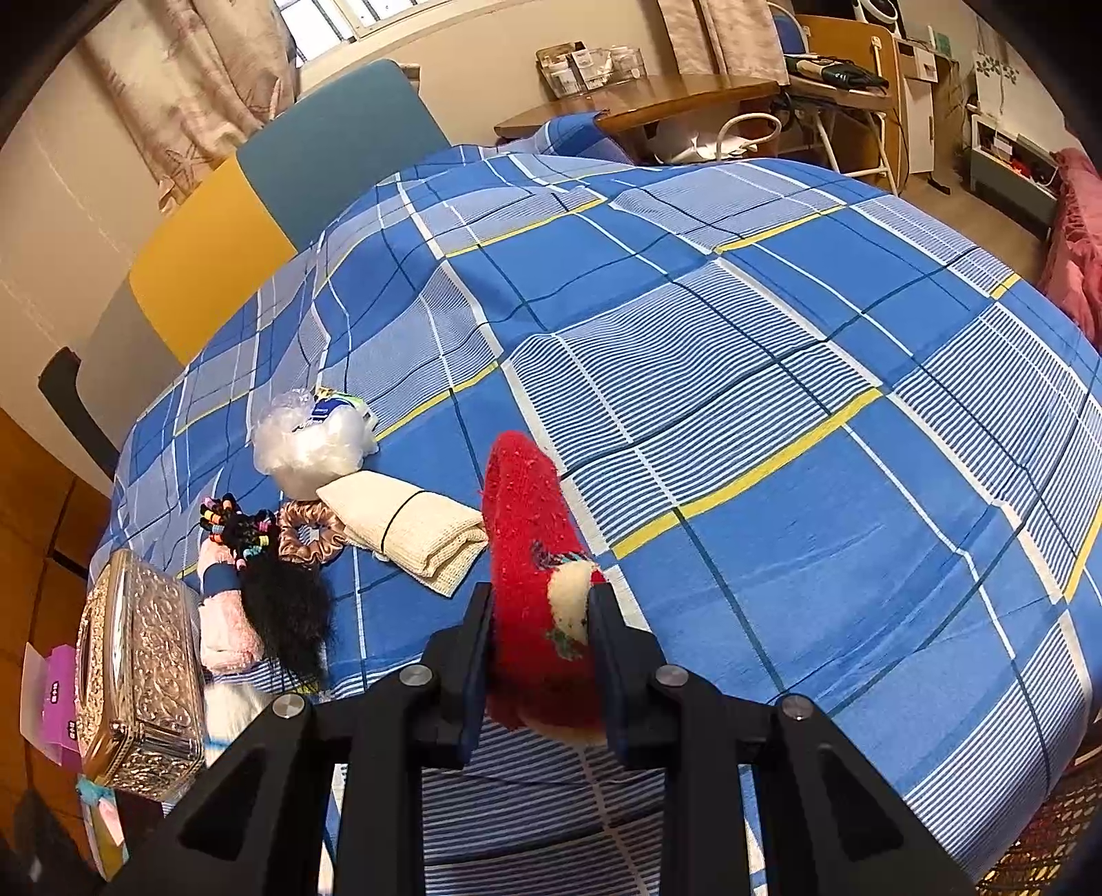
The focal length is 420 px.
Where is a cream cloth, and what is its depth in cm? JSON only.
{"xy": [434, 536], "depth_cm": 19.0}
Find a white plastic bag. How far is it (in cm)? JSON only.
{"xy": [304, 452], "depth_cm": 22.8}
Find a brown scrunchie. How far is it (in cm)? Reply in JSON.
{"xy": [296, 515], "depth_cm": 26.6}
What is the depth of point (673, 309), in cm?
24.6
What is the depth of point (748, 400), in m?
0.193
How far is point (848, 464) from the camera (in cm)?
15.7
